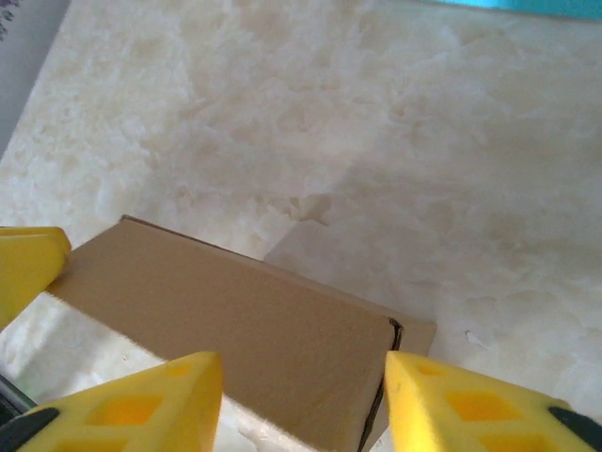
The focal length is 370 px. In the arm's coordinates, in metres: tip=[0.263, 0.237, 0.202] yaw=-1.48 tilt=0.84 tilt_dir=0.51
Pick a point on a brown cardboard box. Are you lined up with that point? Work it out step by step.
Brown cardboard box: at (302, 346)
Where the gripper would land if lowered vertically: (353, 361)
Error right in the picture ≈ -0.020 m
Error up in the picture ≈ 0.006 m
Picture right, in the arm's axes = (cos(yaw), sin(yaw)) = (cos(-1.48), sin(-1.48)) = (0.091, -0.996)
Picture up, in the arm's axes = (-sin(yaw), cos(yaw)) = (0.996, 0.091)
Move = error right × picture right + error up × picture up = -0.020 × (0.091, -0.996) + 0.006 × (0.996, 0.091) = (0.004, 0.020) m
Goal = tip + move = (0.263, 0.237) + (0.004, 0.020) = (0.267, 0.257) m
Length of the move = √(0.004² + 0.020²) = 0.02040 m
Lined up (within 0.02 m)? 0.02040 ≥ 0.02, so no
